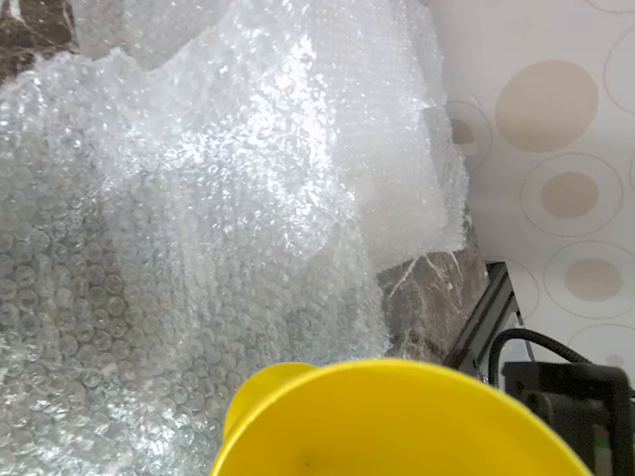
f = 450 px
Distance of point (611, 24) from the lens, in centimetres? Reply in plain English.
The distance from the camera to point (611, 24) is 61.8 centimetres.
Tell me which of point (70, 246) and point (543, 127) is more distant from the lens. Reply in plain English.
As for point (70, 246) and point (543, 127), the farther away is point (543, 127).
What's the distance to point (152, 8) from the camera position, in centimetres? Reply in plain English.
Point (152, 8) has a depth from the camera of 27.2 centimetres.
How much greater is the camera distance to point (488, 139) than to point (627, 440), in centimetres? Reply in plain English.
Seen from the camera, point (488, 139) lies further off than point (627, 440) by about 50.7 centimetres.
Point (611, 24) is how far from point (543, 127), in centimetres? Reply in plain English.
The Euclidean distance from point (543, 127) to point (611, 24) measures 11.6 centimetres.
